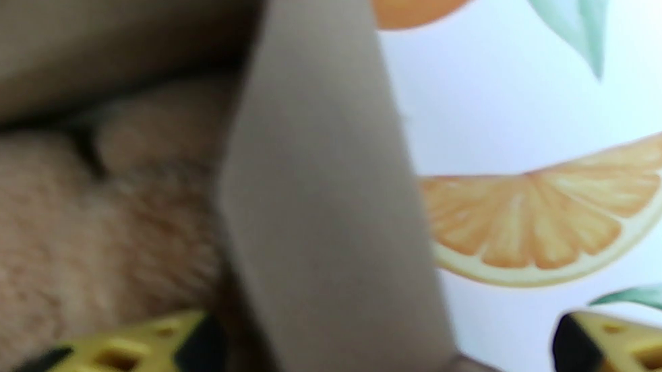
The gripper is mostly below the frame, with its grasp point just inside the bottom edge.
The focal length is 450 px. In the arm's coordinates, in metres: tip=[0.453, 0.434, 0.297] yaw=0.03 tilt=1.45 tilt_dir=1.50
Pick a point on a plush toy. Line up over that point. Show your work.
Plush toy: at (111, 242)
Going straight down, the gripper lands at: (371, 356)
Offset right in the image ~ -0.065 m
Offset up in the image ~ 0.017 m
Image right, in the arm's axes = (cos(yaw), sin(yaw)) = (cos(0.03), sin(0.03)) = (1.000, 0.030)
Image up, in the arm's axes = (-sin(yaw), cos(yaw)) = (-0.030, 1.000)
Move = offset right * image right + offset up * image up = -0.065 * (1.000, 0.030) + 0.017 * (-0.030, 1.000) = (-0.066, 0.015) m
Target = tip + move = (0.453, 0.434) + (-0.066, 0.015) = (0.387, 0.449) m
Length of the move = sqrt((-0.066)**2 + 0.015**2) = 0.068 m
Lined up before moving (within 0.02 m)? 0.068 >= 0.02, so no
